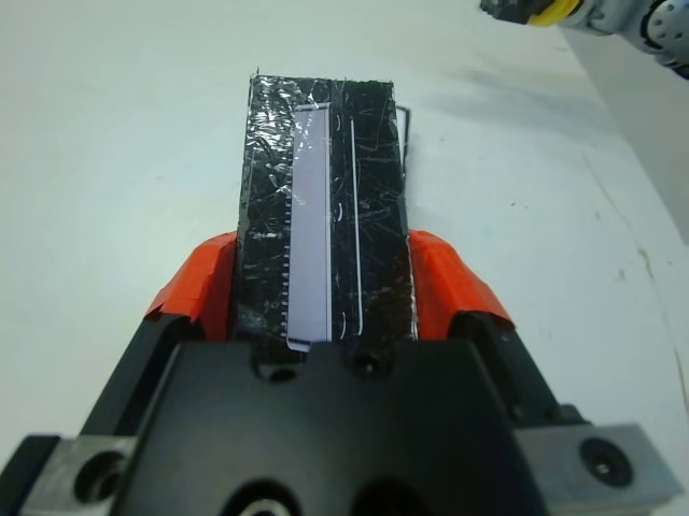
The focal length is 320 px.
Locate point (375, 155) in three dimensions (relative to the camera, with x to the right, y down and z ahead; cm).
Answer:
(2.0, -4.6, 12.8)

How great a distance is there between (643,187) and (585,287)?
143 millimetres

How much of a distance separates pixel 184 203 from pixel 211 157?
1.85 inches

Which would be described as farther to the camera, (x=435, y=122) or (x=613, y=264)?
(x=435, y=122)

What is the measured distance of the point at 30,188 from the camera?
0.621ft

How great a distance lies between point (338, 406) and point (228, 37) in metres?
0.41

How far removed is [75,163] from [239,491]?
0.24 metres

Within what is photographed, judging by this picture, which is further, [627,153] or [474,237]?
[627,153]

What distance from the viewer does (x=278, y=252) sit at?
11.2 cm

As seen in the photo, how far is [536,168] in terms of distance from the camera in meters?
0.25

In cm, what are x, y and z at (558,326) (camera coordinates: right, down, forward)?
(12.2, 2.9, 16.8)

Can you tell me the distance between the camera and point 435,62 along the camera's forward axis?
354mm

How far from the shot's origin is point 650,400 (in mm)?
149

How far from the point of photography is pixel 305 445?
0.04 meters

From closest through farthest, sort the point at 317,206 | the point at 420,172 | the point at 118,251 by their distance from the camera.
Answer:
the point at 317,206
the point at 118,251
the point at 420,172

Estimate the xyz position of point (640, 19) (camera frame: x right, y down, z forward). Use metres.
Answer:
(0.248, -0.199, 0.238)

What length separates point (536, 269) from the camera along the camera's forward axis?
190mm

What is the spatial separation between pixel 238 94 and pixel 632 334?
319 millimetres

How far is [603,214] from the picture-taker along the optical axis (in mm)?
226

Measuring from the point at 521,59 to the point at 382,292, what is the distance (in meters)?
0.44

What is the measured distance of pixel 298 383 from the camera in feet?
0.17

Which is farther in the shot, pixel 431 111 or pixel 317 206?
pixel 431 111

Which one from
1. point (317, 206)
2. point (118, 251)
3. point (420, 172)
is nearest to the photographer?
point (317, 206)
